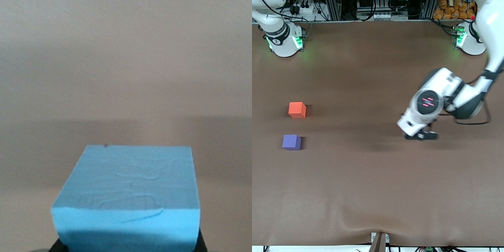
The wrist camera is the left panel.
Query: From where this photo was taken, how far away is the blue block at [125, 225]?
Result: ~121 millimeters.
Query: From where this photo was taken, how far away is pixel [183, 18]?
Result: ~220 millimeters.
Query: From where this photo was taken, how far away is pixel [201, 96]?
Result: ~236 millimeters.
